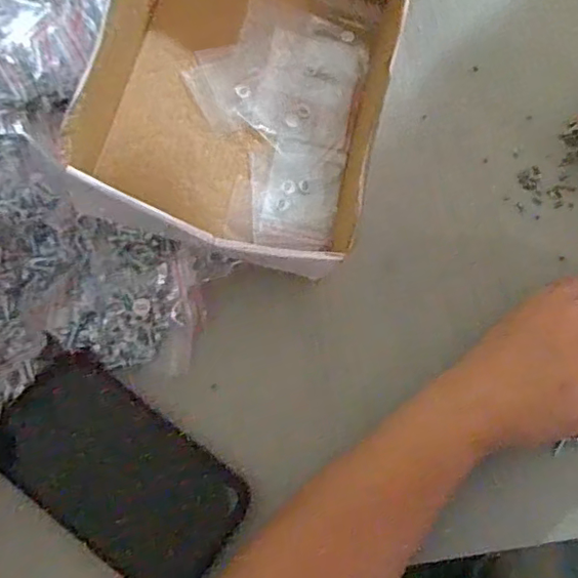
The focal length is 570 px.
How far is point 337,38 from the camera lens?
42.5 centimetres

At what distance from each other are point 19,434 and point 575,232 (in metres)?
0.389

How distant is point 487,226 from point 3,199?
11.91 inches

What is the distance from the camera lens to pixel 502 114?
0.396 m

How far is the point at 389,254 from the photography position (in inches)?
15.15

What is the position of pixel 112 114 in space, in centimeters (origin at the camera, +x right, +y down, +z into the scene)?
(-10.4, -10.9, 38.7)

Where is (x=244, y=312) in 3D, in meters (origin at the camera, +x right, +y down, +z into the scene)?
(-0.025, 0.015, 0.403)

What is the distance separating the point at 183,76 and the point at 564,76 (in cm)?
27.1

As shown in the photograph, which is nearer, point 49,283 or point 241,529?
point 241,529

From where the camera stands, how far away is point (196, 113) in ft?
1.327

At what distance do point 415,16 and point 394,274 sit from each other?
0.209 meters

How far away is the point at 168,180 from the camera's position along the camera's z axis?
0.387 m

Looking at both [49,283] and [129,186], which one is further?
[49,283]

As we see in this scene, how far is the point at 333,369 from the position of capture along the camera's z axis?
38.8 cm

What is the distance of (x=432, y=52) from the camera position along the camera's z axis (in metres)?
0.421

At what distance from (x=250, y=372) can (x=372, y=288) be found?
0.099 metres

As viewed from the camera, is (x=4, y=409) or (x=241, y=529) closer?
(x=241, y=529)

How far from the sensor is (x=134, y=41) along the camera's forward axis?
393mm

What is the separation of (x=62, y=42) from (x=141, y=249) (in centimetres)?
13.6

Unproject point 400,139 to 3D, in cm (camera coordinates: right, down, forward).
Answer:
(8.2, -10.8, 40.2)

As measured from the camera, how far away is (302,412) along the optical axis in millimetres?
386
